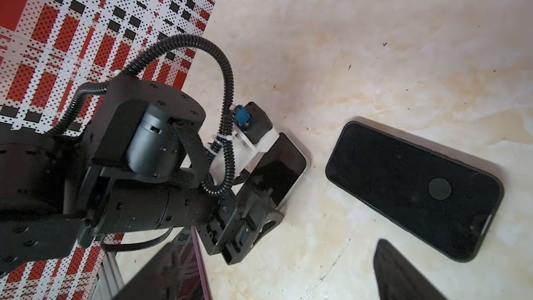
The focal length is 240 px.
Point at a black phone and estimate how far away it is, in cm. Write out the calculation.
Location: (412, 189)
Opposite edges: (395, 223), (429, 149)
Size in pixels = sqrt((429 - 395)^2 + (223 - 149)^2) = 81 px
Real size ≈ 7.4 cm
Depth = focal length * real size / size in pixels = 240 * 7.4 / 81 = 21.9 cm
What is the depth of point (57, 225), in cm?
15.5
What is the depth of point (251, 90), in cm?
43.3
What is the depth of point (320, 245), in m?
0.282
